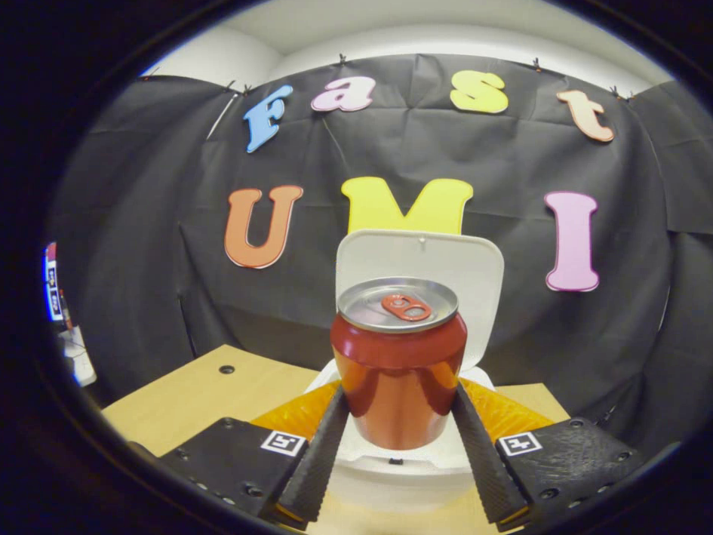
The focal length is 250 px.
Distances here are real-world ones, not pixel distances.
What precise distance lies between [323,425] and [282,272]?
0.667 metres

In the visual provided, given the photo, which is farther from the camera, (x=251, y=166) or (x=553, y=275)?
(x=251, y=166)

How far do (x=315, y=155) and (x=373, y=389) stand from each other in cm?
77.2

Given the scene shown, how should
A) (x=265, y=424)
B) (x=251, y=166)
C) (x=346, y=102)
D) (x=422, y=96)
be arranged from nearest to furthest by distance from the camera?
(x=265, y=424), (x=422, y=96), (x=346, y=102), (x=251, y=166)

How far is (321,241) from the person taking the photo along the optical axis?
684mm

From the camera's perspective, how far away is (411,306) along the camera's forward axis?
9.6 centimetres

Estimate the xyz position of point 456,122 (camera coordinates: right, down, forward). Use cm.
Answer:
(26.3, -49.1, 54.4)

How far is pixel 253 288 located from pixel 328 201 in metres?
0.394

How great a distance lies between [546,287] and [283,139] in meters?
0.983

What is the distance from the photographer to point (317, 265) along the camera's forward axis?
68.7 cm

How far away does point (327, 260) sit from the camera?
679 millimetres

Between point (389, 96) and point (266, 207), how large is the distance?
0.581m

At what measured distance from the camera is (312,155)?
69.4 centimetres

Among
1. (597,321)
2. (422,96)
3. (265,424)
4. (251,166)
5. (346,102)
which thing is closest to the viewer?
(265,424)

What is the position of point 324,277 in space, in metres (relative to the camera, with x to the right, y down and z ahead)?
(-0.093, 0.031, 0.682)

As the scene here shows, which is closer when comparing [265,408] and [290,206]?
[265,408]

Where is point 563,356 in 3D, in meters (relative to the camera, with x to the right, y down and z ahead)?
(0.586, 0.299, 0.461)

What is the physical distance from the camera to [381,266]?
0.891 ft

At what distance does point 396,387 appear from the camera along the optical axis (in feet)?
0.283

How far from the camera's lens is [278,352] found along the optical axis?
752 mm

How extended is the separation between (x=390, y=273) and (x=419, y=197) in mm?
395

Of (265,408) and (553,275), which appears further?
(265,408)

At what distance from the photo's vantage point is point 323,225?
0.682 metres
